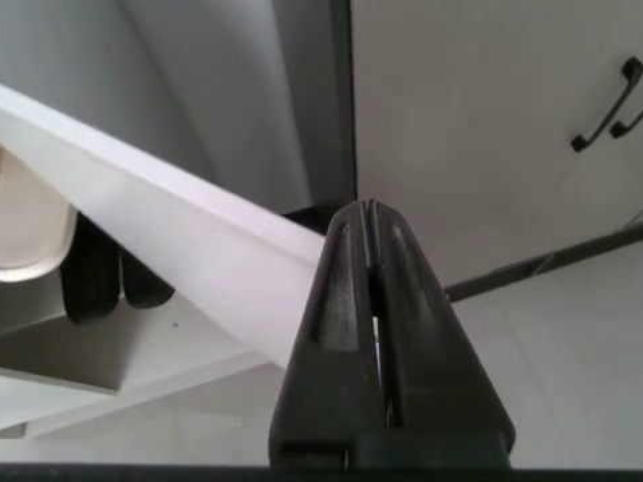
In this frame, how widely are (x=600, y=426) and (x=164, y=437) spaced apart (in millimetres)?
882

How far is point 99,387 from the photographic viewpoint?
824mm

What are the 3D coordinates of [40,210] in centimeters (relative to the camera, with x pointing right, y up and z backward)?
(-27.4, 3.0, -43.5)

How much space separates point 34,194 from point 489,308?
884 millimetres

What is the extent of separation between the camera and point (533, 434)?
86.0 cm

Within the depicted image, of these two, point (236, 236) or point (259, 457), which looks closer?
point (236, 236)

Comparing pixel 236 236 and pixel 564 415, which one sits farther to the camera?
pixel 564 415

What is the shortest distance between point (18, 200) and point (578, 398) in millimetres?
1007

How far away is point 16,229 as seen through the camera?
0.427 meters

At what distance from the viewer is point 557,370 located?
2.975ft

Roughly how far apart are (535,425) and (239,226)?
920 millimetres

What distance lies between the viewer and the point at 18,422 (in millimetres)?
861

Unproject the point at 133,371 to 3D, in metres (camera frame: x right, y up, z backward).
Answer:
(-0.358, -0.249, -0.846)

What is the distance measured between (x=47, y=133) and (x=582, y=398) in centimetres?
102.0

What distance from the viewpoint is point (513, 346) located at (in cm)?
93.4

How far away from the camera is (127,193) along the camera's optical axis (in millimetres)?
215

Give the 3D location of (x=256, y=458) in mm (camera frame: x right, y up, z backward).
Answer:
(-128, -431, -871)

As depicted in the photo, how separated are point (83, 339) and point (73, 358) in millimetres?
39

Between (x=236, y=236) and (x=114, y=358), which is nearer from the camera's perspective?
(x=236, y=236)

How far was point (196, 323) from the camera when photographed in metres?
0.876

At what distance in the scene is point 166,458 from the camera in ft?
2.893
